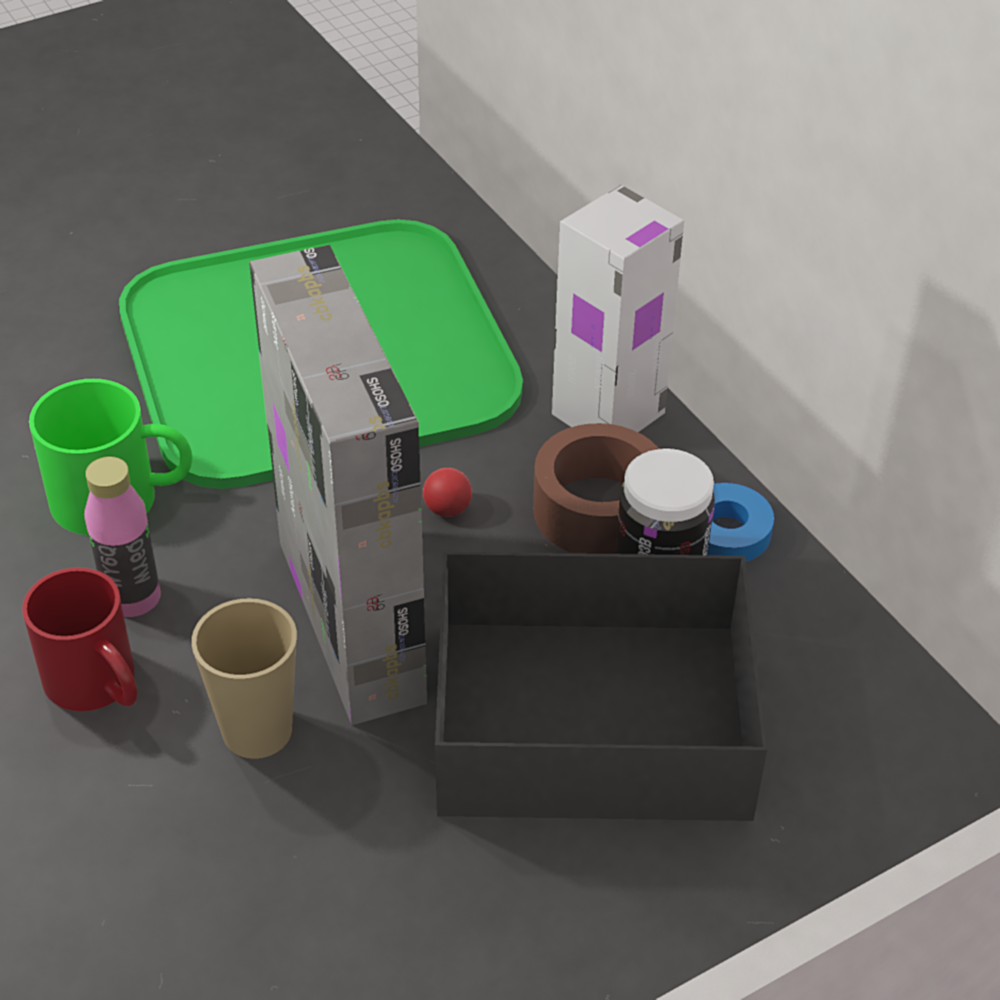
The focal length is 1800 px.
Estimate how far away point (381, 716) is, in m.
1.319
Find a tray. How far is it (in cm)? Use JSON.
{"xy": [218, 350], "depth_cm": 160.2}
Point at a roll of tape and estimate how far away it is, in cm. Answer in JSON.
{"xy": [745, 512], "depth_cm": 145.1}
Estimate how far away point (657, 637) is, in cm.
137.3
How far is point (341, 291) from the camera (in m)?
1.215
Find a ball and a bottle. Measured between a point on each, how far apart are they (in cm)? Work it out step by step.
Ball: at (447, 492), depth: about 143.6 cm
Bottle: at (121, 535), depth: about 132.2 cm
Offset in the image plane: about 23.8 cm
Depth offset = 143.6 - 132.2 = 11.4 cm
Total distance = sqrt(offset in the image plane^2 + depth offset^2) = sqrt(23.8^2 + 11.4^2) = 26.4 cm
